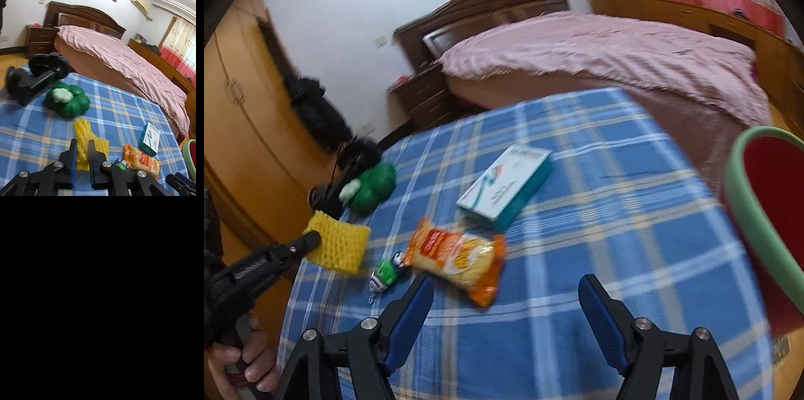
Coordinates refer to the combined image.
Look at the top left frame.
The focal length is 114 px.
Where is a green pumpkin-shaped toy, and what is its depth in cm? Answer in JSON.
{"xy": [69, 100], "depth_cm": 20.8}
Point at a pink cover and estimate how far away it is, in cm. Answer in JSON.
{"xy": [122, 65], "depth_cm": 89.9}
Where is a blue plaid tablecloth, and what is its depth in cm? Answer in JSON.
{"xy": [12, 139], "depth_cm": 15.4}
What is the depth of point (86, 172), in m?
0.161
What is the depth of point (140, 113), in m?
0.330
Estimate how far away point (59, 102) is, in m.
0.206
